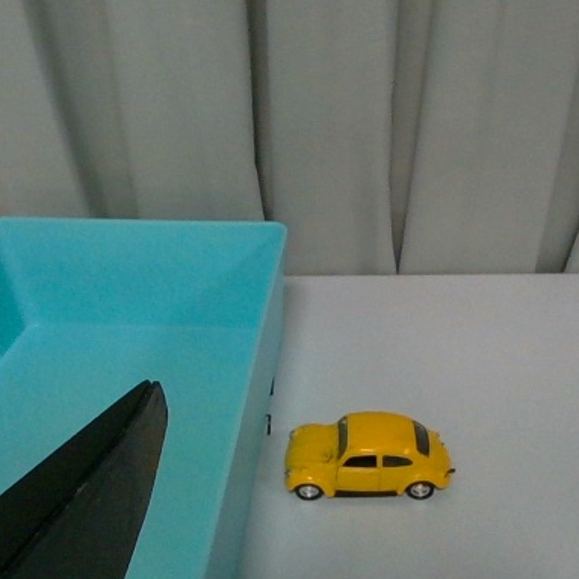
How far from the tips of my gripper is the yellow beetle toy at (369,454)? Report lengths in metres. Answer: 0.270
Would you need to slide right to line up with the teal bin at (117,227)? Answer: no
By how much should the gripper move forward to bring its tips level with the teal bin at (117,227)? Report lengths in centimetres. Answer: 33.0
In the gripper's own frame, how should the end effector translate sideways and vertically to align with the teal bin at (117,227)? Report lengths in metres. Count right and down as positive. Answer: [-0.179, 0.140]
